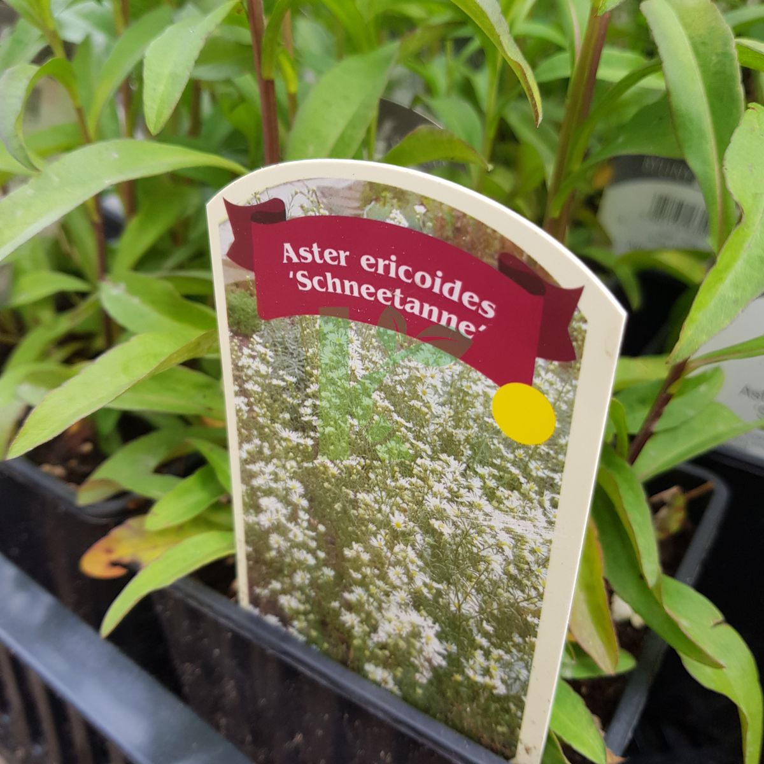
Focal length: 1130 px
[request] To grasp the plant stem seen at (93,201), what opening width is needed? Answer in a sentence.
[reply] To grasp the plant stem seen at (93,201), the gripper must open about 3 mm.
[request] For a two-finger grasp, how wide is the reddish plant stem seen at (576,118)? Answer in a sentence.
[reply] The physical width of the reddish plant stem seen at (576,118) comes out to 4 mm.
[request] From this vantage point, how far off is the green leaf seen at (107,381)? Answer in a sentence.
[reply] The distance between the lens and the green leaf seen at (107,381) is 190 mm.
